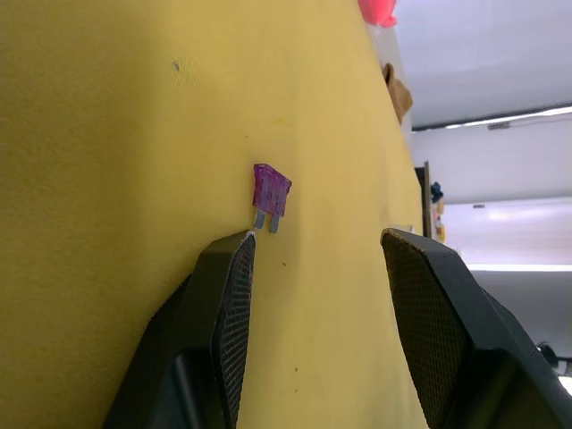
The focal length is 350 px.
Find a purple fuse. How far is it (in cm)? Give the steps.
Pixel: (273, 187)
Edge pixels: (271, 231), (272, 168)
Span in the image = sqrt((272 - 271)^2 + (231 - 168)^2) = 63 px
Physical span: about 2.1 cm
Distance from the camera = focal length * physical span / span in the image = 350 * 2.1 / 63 = 11.7 cm
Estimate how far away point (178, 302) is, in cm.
7.0
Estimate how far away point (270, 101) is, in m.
0.128
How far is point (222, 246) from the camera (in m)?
0.084
